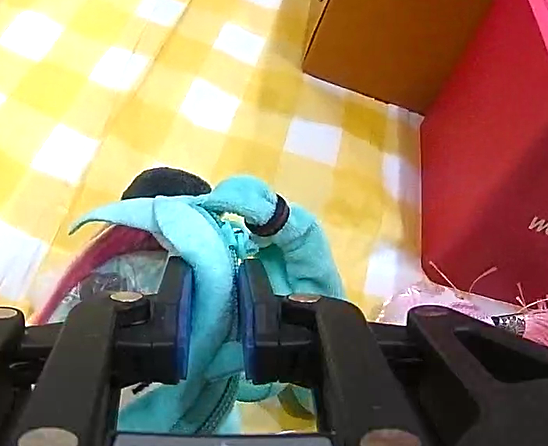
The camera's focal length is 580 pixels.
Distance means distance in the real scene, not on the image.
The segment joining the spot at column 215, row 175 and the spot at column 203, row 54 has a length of 8.5 centimetres.
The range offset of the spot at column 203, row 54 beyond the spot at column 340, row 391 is 24.1 centimetres.
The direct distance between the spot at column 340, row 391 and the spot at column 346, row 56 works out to 27.2 centimetres.
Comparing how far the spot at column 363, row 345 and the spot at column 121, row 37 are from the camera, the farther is the spot at column 121, row 37.
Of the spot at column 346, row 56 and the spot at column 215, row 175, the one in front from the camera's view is the spot at column 215, row 175.
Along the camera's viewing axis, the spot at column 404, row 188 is 30.2 centimetres out.
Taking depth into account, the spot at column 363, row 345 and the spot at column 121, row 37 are 26.6 centimetres apart.
